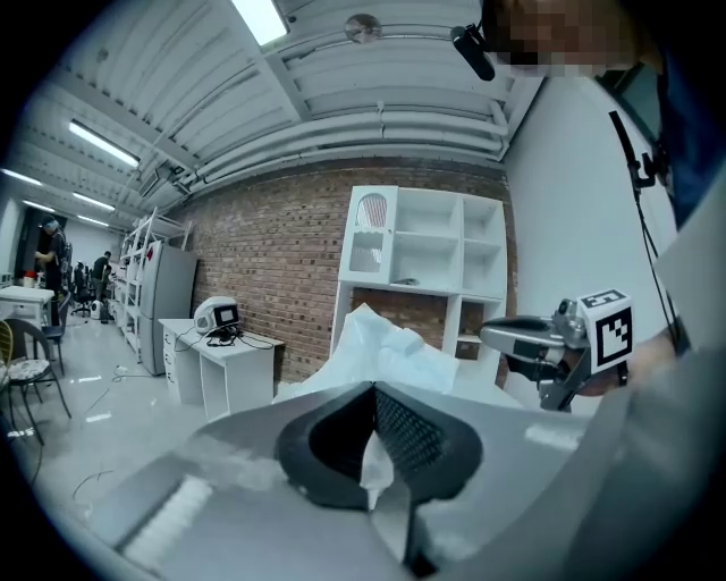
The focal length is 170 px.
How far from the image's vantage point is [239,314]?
148.9cm

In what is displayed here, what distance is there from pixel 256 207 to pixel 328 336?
1625 mm

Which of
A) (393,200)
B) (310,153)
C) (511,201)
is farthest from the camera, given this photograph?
(310,153)

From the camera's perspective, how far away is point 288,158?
1.406m

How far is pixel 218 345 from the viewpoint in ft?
2.925

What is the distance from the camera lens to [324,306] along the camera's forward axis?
1.334 m

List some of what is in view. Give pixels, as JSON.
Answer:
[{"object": "crumpled paper", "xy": [393, 355]}]

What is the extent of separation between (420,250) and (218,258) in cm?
219.9

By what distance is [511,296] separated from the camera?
1.077 metres

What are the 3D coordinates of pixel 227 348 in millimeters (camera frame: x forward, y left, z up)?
(893, 898, -348)

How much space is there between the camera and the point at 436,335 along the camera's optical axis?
1.171 meters

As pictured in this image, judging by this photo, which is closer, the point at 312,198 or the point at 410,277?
the point at 410,277

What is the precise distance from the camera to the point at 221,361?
2.599 ft

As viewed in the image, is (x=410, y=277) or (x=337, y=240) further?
(x=337, y=240)

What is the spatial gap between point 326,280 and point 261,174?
67.41 inches

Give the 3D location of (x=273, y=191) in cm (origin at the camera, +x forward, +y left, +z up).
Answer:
(156.9, 102.1, 113.6)

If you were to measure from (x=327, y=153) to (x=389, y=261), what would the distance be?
1.433m

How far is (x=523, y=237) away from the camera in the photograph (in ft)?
3.282
